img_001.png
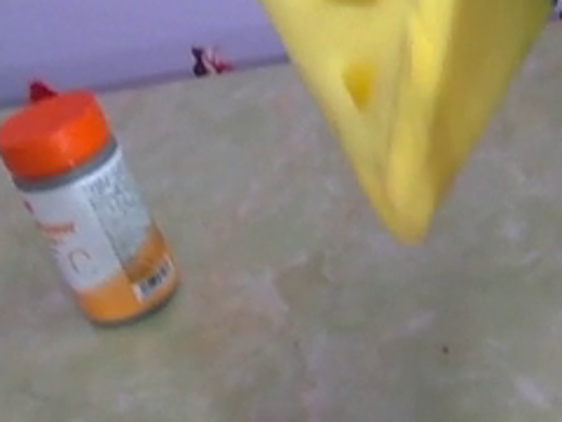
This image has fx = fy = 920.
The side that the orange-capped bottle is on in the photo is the left.
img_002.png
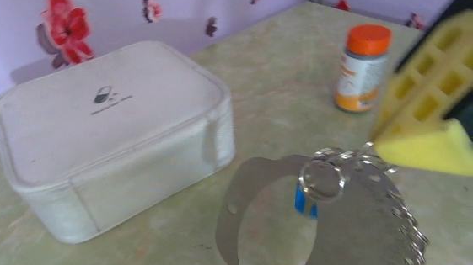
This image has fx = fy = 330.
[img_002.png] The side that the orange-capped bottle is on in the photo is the right.
